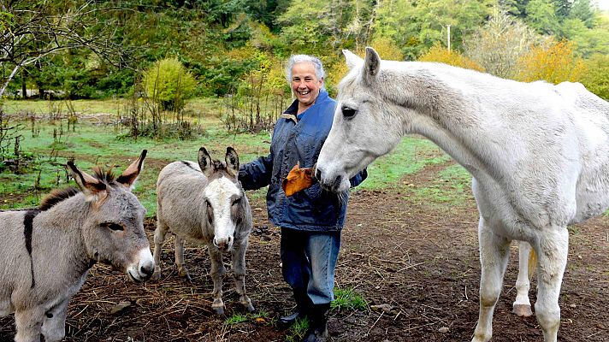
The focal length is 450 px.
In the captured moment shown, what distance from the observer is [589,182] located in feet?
11.1

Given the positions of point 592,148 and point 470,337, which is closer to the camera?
point 592,148

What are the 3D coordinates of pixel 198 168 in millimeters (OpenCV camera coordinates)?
(-1306, -37, 5570)

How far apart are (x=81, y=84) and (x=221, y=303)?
2814 centimetres

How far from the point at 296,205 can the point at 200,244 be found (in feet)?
5.42

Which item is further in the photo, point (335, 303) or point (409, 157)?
point (409, 157)

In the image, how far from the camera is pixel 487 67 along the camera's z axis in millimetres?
26625

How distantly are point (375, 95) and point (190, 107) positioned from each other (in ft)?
73.6

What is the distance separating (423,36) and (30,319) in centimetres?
3926

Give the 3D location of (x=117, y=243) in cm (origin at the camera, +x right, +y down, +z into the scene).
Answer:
(-136, 53, 330)

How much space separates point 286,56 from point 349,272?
108ft

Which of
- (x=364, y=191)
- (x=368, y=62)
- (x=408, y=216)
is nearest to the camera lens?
(x=368, y=62)

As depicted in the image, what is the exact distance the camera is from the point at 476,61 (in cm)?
2794

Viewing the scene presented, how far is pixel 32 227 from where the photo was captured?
344 centimetres

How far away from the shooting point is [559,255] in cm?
298

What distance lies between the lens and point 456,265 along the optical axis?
18.1 feet

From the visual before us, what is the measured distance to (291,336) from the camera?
3.78 m

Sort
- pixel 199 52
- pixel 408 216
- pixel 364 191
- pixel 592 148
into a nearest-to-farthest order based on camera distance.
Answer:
pixel 592 148 → pixel 408 216 → pixel 364 191 → pixel 199 52

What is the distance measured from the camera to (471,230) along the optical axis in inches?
270

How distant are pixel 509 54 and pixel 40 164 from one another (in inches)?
971

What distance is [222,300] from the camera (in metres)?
4.55

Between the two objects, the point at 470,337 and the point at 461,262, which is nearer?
the point at 470,337

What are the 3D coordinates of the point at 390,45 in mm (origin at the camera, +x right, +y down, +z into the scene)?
(6246, -9105, 33000)
